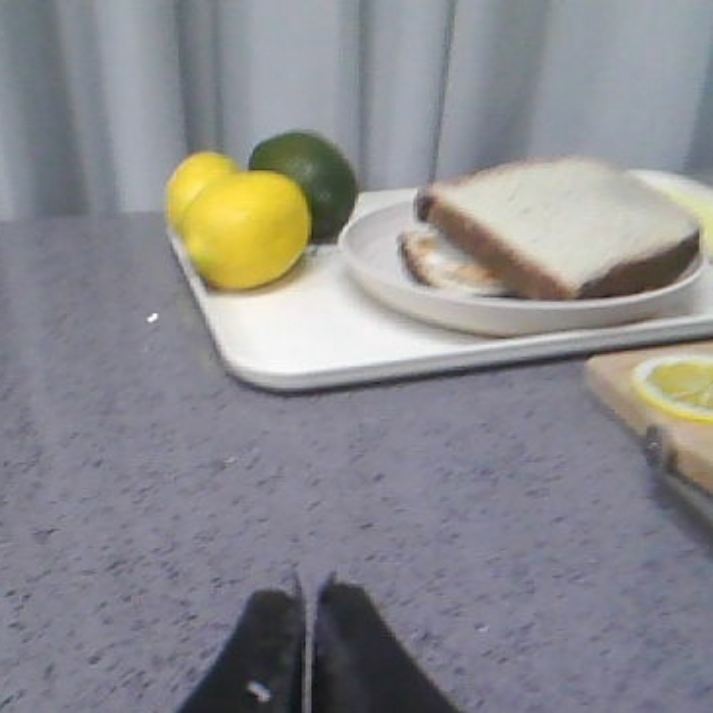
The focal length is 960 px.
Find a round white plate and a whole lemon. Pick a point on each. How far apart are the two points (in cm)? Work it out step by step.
Round white plate: pixel (369, 239), depth ≈ 57.8 cm
Whole lemon: pixel (247, 224), depth ≈ 52.0 cm
Gap in the image plane ≈ 7.0 cm
Depth gap = 57.8 − 52.0 = 5.8 cm
Straight-line distance = √(gap in the image plane² + depth gap²) = √(7.0² + 5.8²) = 9.1 cm
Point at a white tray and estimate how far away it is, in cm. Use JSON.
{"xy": [298, 333], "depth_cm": 49.7}
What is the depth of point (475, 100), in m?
0.722
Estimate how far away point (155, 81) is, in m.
0.665
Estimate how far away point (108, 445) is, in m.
0.403
